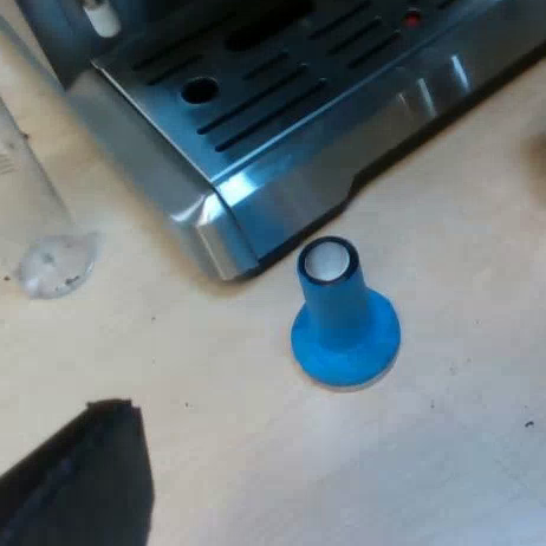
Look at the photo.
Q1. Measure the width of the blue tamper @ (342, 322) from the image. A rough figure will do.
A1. My estimate is 2 inches.

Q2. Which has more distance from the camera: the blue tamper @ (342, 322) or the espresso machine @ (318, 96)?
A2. The espresso machine is further.

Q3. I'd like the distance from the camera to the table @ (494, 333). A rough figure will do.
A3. That's 13 inches.

